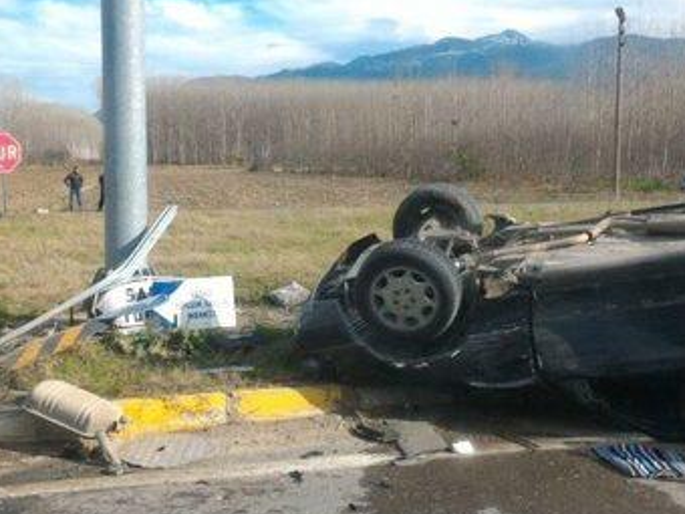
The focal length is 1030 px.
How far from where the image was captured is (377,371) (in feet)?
21.8

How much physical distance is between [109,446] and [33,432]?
2.21 feet

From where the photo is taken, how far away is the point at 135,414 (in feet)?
20.2

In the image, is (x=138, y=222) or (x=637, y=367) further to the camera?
(x=138, y=222)

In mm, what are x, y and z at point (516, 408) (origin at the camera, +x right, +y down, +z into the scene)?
(1088, 946, 6478)

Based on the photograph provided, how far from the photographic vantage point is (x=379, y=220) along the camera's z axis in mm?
23472

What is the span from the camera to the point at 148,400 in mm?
6262

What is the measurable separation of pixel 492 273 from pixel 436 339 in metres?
0.52

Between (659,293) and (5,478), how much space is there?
3.72m

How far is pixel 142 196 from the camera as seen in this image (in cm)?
812

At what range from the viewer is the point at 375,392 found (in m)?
6.50

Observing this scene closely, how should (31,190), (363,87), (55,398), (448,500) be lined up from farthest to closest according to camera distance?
1. (363,87)
2. (31,190)
3. (55,398)
4. (448,500)

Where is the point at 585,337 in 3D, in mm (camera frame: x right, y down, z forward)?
(1360, 453, 5833)

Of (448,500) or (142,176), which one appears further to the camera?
(142,176)

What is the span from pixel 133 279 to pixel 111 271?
312mm

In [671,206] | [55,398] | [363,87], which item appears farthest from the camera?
[363,87]

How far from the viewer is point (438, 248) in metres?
6.28

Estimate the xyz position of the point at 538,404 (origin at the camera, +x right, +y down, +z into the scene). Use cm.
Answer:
(123, 92, 651)

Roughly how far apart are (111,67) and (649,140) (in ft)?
156

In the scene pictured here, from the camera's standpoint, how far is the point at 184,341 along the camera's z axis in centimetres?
739

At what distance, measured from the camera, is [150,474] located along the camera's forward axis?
546 centimetres

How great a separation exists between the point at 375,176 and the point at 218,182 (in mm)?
12640

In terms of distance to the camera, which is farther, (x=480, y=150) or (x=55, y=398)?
(x=480, y=150)
